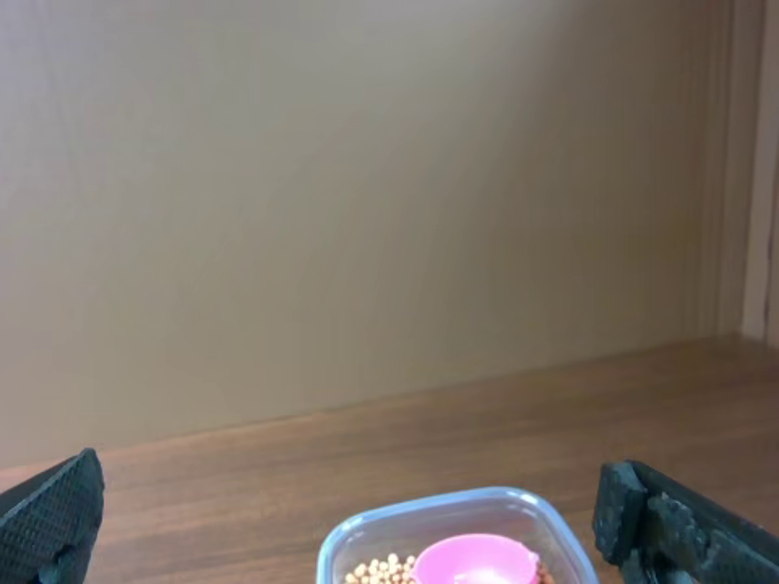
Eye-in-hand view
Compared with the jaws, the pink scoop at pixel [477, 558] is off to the right.
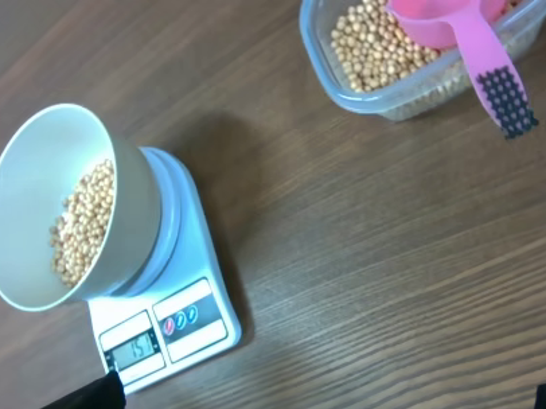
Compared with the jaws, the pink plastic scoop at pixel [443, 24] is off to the right.
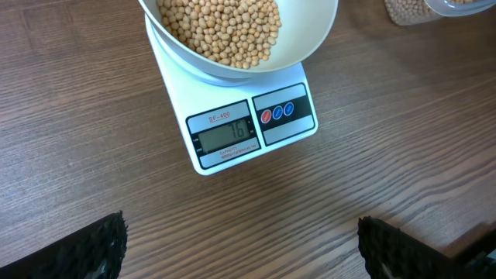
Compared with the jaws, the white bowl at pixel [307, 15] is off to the right.
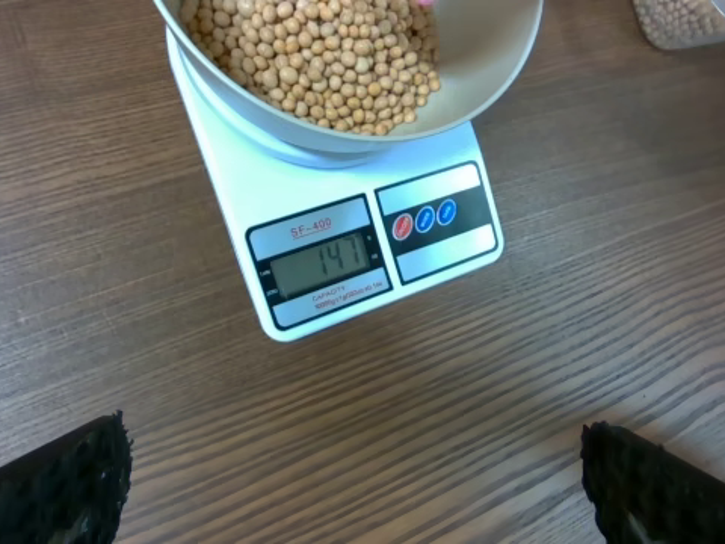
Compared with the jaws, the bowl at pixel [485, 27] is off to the right.
